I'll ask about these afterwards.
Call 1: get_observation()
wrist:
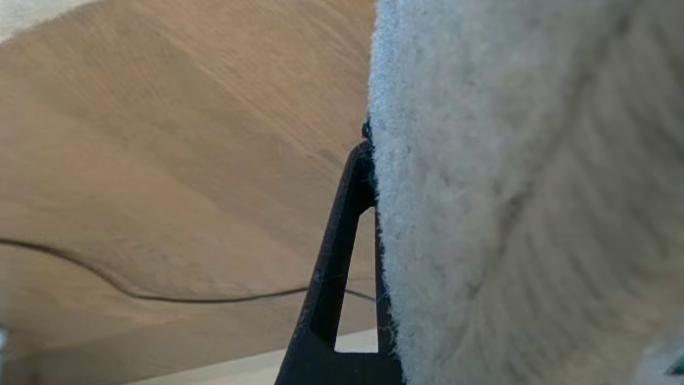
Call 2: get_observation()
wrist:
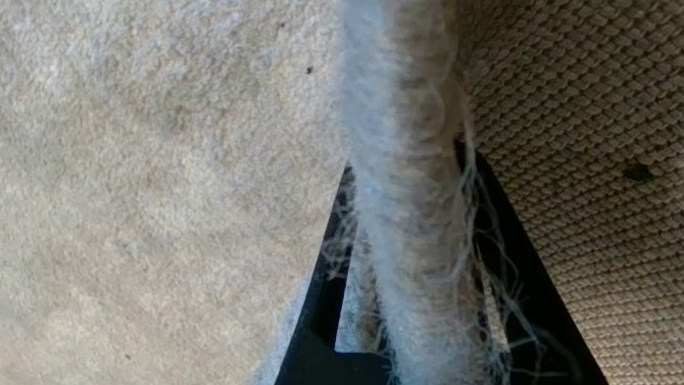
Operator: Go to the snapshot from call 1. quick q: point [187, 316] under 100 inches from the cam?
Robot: Yep.
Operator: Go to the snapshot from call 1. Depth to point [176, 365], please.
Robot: Maybe 52.8 inches.
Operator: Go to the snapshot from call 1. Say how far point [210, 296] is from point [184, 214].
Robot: approx 11.9 inches
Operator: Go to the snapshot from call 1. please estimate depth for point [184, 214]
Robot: 28.9 inches, roughly.
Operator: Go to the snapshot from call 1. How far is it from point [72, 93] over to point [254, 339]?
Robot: Best guess: 31.7 inches.
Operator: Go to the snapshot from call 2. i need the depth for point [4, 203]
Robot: 12.9 inches or so.
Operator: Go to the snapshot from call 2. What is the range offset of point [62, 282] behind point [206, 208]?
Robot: 3.3 inches farther.
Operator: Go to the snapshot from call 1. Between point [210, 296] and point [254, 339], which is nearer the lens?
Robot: Point [210, 296] is closest.
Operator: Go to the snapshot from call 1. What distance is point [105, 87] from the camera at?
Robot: That's 19.9 inches.
